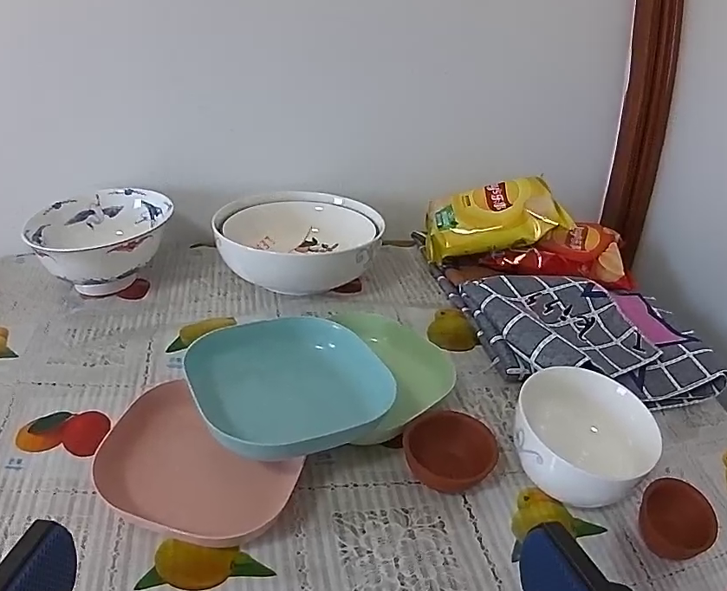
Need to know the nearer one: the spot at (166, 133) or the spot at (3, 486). The spot at (3, 486), I think.
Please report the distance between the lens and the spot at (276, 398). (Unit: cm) Close to 38.5 cm.
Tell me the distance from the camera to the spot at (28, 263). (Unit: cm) About 60.4 cm from the camera.
